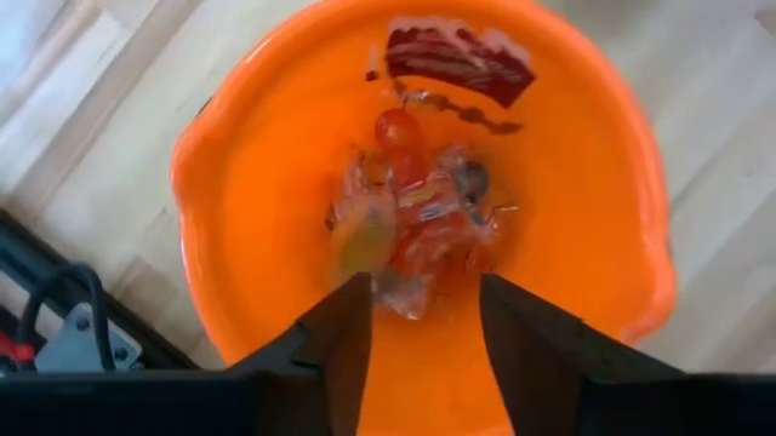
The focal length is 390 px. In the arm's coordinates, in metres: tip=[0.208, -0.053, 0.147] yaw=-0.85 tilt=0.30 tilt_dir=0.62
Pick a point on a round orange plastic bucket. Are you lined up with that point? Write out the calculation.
Round orange plastic bucket: pixel (295, 107)
Going straight down, the gripper lands at: (404, 247)
Offset right in the image: about -0.047 m
Offset up in the image: about 0.063 m
Image right, in the arm's axes = (cos(yaw), sin(yaw)) = (cos(-0.85), sin(-0.85)) = (0.660, -0.751)
Image up, in the arm's axes = (-sin(yaw), cos(yaw)) = (0.751, 0.660)
Move = offset right * image right + offset up * image up = -0.047 * (0.660, -0.751) + 0.063 * (0.751, 0.660) = (0.016, 0.077) m
Target = tip + move = (0.208, -0.053) + (0.016, 0.077) = (0.224, 0.024) m
Distance to move = sqrt(0.016^2 + 0.077^2) = 0.079 m
Lined up (within 0.02 m)? 0.079 >= 0.02, so no
